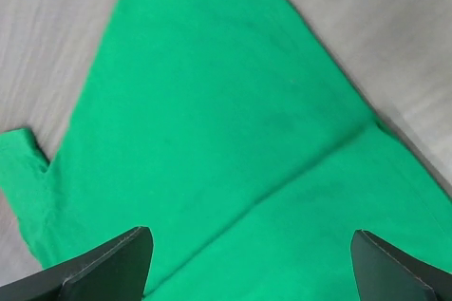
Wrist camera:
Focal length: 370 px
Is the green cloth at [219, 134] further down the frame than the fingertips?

no

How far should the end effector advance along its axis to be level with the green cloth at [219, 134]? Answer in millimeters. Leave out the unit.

151

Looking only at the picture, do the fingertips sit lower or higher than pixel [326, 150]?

lower

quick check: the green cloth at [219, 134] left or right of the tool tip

left

